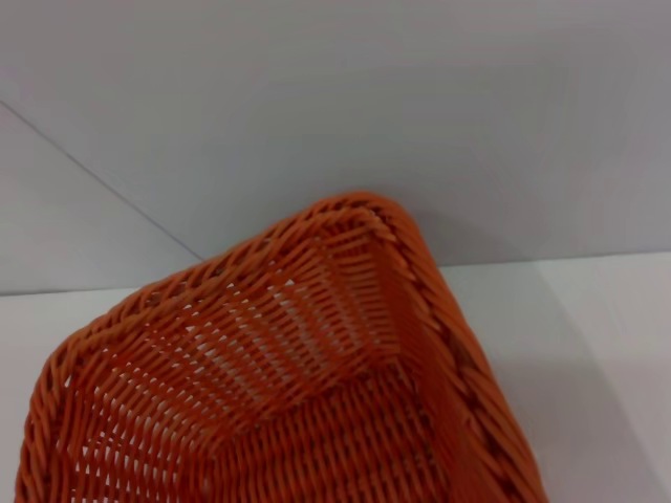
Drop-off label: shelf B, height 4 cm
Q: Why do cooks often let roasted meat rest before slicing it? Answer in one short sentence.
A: Resting helps the meat keep more of its juices when it is cut.
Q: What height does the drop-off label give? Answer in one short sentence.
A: The drop-off label gives a height of 4 cm.
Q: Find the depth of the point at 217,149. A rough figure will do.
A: Roughly 29 cm.
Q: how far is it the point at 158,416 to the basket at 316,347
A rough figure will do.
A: Looks like 10 cm.
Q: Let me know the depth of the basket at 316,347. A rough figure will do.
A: Approximately 37 cm.
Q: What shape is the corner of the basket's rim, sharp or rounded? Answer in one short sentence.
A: The corner of the basket's rim is rounded.
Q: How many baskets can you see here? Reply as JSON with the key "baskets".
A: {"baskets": 1}
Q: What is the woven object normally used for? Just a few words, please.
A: Holding or carrying things
